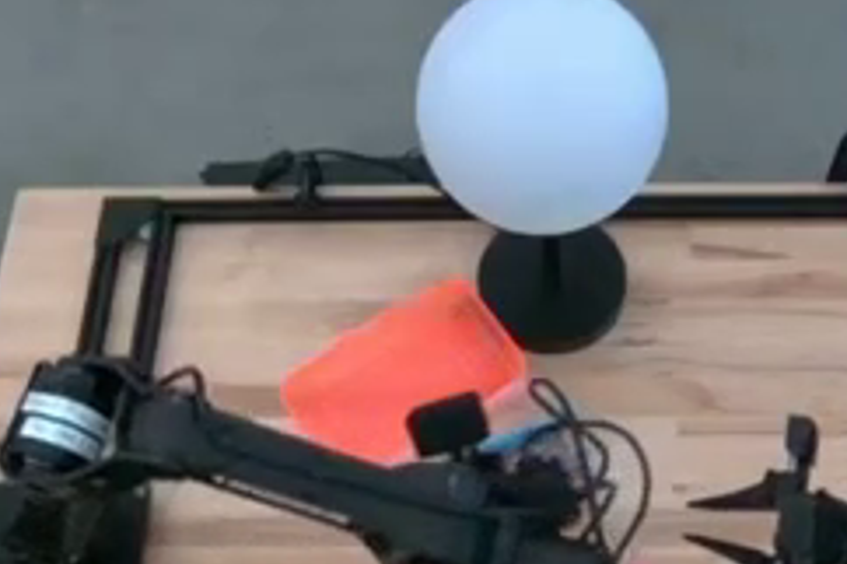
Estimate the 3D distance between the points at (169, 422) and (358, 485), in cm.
12.0
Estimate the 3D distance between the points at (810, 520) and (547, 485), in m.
0.197
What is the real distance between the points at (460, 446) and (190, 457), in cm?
25.6
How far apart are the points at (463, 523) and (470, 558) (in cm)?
2.3
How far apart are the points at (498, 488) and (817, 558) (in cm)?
24.1
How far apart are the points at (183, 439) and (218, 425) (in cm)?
2.3
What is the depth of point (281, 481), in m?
0.681
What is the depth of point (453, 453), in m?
0.882
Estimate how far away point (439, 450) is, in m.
0.876
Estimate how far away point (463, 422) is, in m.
0.870
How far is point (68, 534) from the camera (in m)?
0.883
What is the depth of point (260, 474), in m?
0.676
